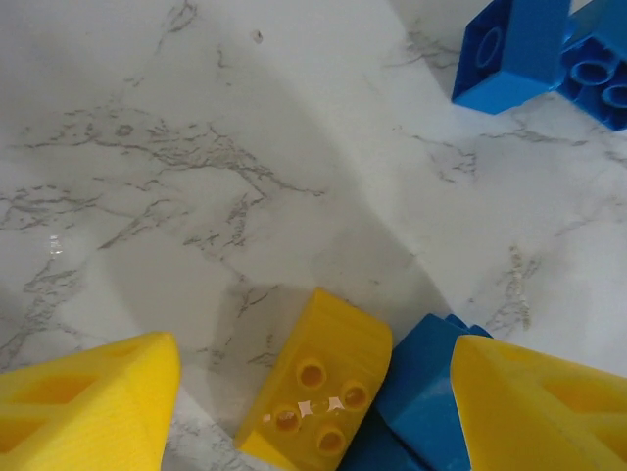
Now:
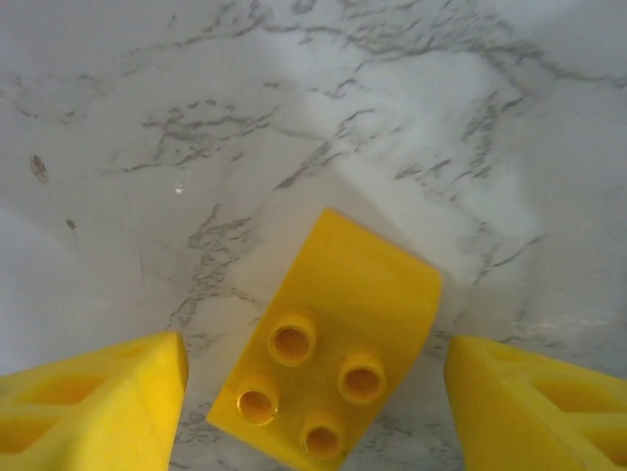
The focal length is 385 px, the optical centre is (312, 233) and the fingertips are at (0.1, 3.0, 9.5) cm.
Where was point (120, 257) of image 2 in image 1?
out of view
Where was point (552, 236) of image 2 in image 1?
[286, 284]
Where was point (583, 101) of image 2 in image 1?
[297, 202]
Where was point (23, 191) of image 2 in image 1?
out of view
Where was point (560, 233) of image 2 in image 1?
[291, 281]
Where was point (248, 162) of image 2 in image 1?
[78, 229]
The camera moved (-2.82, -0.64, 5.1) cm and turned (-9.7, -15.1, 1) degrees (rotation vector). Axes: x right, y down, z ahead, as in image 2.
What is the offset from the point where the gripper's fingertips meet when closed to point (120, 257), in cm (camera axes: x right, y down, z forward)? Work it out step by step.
Match in image 1: out of view, so can't triangulate
Depth by eye ≈ 10.2 cm
Right of the camera = (x − centre x) × depth / focal length = (120 − 312) × 10.2 / 385 = -5.1 cm
Down from the camera = (y − centre y) × depth / focal length = (257 − 233) × 10.2 / 385 = 0.6 cm
Offset = (right, down, depth) − fingertips = (-5.1, 0.6, 10.2) − (0.1, 3.0, 9.5) = (-5.2, -2.4, 0.7) cm
Between the fingers? no
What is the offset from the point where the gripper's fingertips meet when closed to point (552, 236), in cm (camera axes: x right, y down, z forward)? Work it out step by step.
Match in image 1: (286, 284)
Lens distortion: small
Without the rotation = (286, 284) rotated by (9.7, 15.1, -1) degrees = (389, 218)
Shift in x = 389 − 552 = -163 px
Pixels from centre = 389 − 312 = 77 px
Depth = (focal length × move right − pixels from centre × move ahead) / shift = (385 × (-2.82) − 77 × 5.1) / (-163) = (-1085.7 − 392.7) / (-163) = -1478.4 / (-163) = 9.1 cm
Right of the camera = (x − centre x) × depth / focal length = (552 − 312) × 9.1 / 385 = 5.7 cm
Down from the camera = (y − centre y) × depth / focal length = (236 − 233) × 9.1 / 385 = 0.1 cm
Offset = (right, down, depth) − fingertips = (5.7, 0.1, 9.1) − (0.1, 3.0, 9.5) = (5.6, -2.9, -0.4) cm
Between the fingers? no
